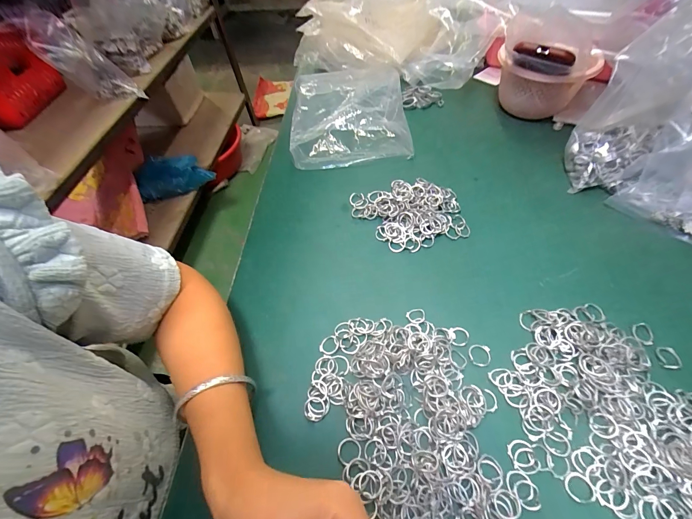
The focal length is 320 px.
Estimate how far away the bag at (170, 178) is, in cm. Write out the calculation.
Endpoints: (139, 192), (214, 173)
Physical size ~ 29.2 cm
Size in pixels = sqrt((214 - 139)**2 + (192 - 173)**2) = 77 px
Distance from the camera = focal length * physical size / size in pixels = 320 * 29.2 / 77 = 121.4 cm
